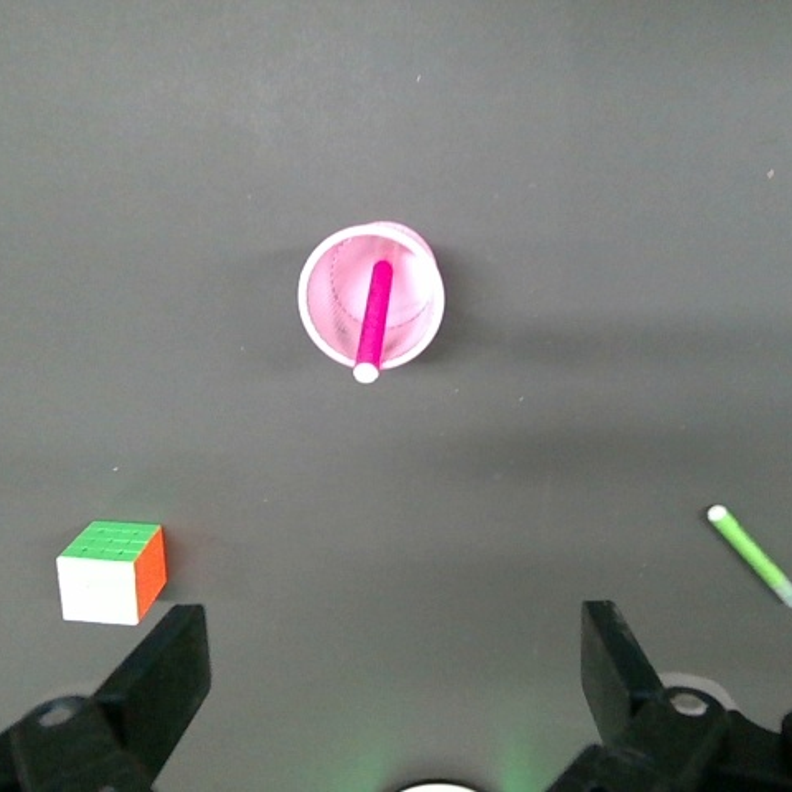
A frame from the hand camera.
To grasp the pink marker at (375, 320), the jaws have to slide left.
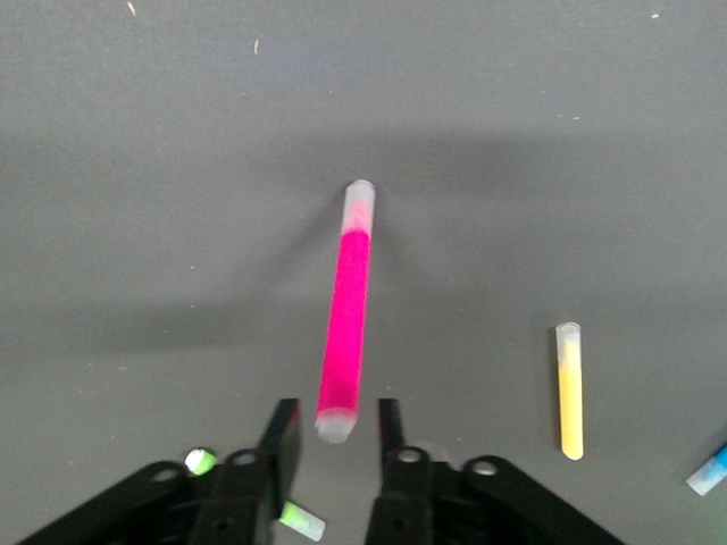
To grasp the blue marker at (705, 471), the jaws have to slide right.
